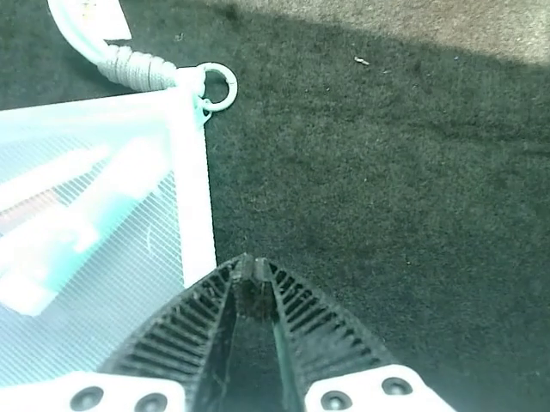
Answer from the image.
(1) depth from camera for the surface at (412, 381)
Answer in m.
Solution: About 0.077 m
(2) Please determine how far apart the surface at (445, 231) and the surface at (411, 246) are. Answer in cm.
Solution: About 1.7 cm
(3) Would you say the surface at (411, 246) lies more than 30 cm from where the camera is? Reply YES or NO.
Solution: NO
